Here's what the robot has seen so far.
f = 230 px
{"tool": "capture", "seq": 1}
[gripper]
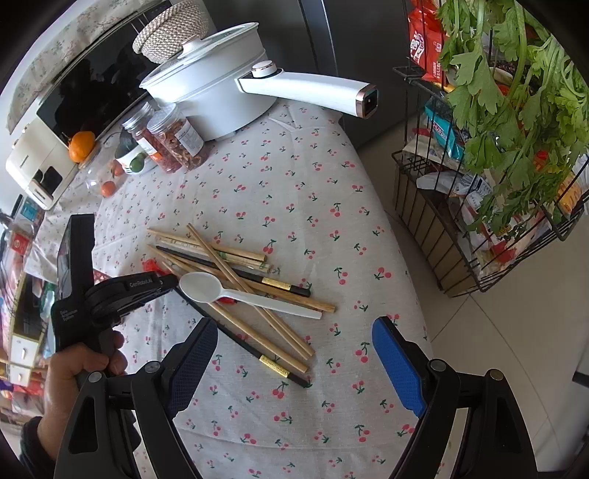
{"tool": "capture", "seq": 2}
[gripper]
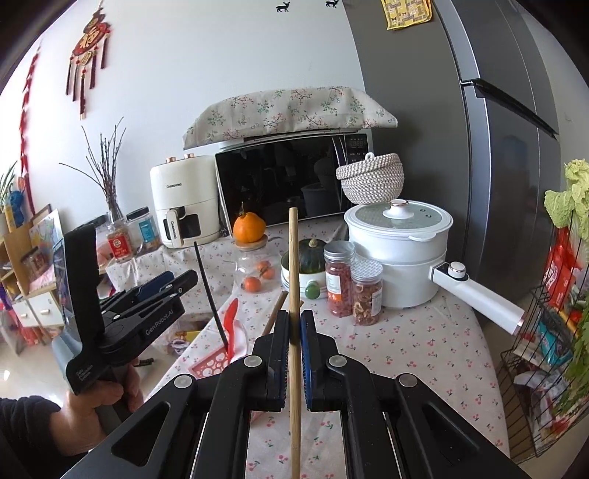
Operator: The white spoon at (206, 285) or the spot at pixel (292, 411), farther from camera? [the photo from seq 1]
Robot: I think the white spoon at (206, 285).
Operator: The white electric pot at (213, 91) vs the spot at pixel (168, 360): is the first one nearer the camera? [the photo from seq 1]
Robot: No.
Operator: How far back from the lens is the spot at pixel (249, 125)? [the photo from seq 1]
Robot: Close to 35.9 cm.
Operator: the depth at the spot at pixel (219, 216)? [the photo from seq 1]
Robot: Estimated at 29.3 cm.
